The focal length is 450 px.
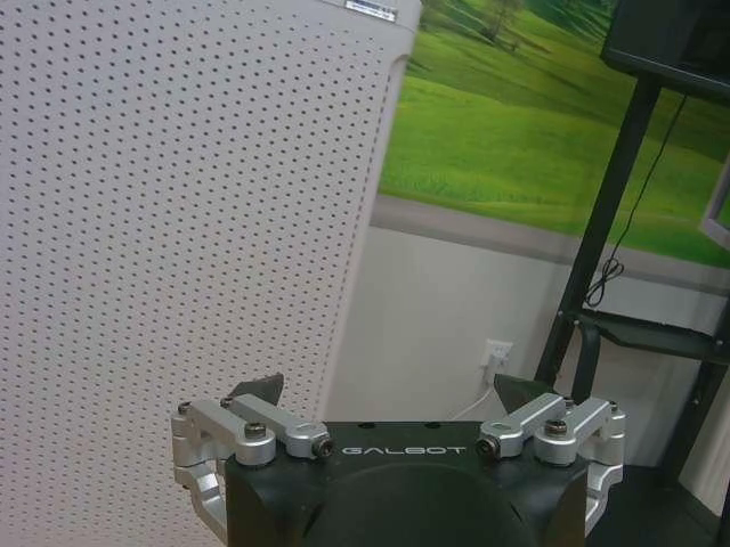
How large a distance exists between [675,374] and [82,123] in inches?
67.09

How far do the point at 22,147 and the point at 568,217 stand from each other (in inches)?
47.00

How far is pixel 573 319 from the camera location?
3.749ft

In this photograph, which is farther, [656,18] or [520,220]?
[520,220]

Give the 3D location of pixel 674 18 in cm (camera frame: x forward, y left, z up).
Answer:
(88.5, -61.0, 51.8)

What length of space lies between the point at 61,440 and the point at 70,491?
3.61 inches

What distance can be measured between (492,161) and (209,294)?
2.678 ft

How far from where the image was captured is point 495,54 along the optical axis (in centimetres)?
108.0

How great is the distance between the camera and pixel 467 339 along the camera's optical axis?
128.6cm

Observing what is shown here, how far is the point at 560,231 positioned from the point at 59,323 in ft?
3.809

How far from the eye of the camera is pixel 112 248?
602 millimetres

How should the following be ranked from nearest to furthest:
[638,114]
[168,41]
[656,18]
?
[168,41]
[656,18]
[638,114]

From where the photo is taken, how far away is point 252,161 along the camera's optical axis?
0.601 m

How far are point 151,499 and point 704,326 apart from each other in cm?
159.7

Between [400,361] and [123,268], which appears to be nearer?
[123,268]

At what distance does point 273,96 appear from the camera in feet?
1.914

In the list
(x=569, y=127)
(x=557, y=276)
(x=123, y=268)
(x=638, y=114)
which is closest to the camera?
(x=123, y=268)

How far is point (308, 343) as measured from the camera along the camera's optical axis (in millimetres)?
688

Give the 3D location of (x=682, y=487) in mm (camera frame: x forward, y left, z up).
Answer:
(1413, -1000, -657)

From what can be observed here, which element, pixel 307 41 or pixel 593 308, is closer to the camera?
pixel 307 41

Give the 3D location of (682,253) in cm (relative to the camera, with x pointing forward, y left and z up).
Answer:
(132.7, -93.9, 7.8)

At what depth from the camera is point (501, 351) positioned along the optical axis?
4.274ft

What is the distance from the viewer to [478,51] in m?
1.072
